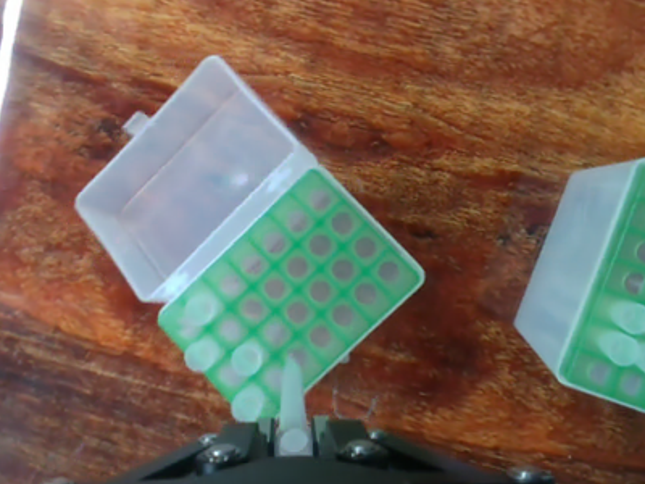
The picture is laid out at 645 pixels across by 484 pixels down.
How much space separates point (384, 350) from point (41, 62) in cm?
32.0

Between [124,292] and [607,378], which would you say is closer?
[607,378]

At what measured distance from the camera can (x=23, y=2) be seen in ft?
1.68

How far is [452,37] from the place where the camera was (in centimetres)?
50.3

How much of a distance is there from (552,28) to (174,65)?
0.26 metres

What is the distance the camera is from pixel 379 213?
51.7cm

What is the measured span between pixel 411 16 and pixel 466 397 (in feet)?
0.89

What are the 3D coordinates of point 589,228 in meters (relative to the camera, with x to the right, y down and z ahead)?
(0.152, -0.008, 0.422)

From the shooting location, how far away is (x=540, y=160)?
50.8 centimetres

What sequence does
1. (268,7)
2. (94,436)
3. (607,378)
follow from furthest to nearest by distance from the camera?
(94,436) > (268,7) > (607,378)

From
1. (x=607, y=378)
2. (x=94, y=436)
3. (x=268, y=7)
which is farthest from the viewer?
(x=94, y=436)

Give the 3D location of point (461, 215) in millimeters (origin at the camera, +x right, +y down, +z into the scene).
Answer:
(98, -19, 514)

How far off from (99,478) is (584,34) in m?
0.47

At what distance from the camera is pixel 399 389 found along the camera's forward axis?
52.6 cm

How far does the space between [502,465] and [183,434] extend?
0.758 feet

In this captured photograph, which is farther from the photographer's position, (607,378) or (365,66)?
(365,66)

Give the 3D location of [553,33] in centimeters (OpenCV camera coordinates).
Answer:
(15.7, -14.2, 50.0)

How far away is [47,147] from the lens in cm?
52.0

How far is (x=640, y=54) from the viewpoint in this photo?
0.50 meters

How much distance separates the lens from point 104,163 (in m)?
0.52

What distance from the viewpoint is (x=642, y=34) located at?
49.8cm

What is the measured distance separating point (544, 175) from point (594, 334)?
0.16m

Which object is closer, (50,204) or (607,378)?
(607,378)
